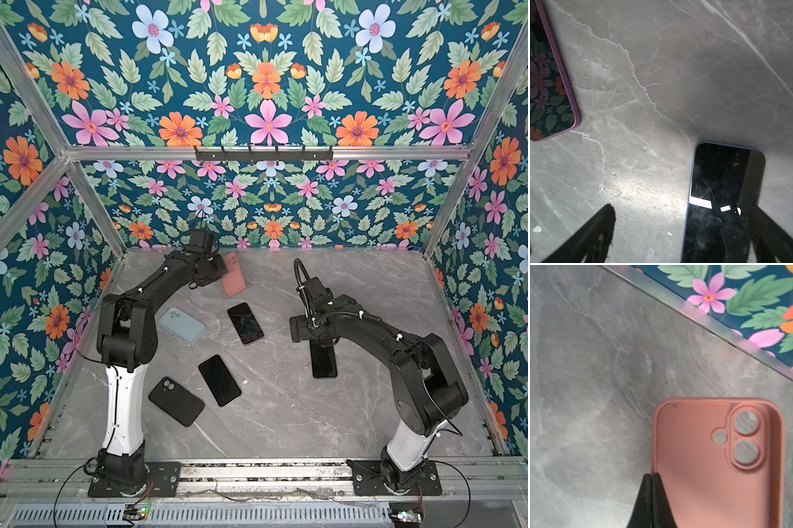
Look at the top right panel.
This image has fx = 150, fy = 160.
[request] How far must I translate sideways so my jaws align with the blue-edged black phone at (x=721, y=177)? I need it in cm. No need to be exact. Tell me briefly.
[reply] 5 centimeters to the right, more or less.
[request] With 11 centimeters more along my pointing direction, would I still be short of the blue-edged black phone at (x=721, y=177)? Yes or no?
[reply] No
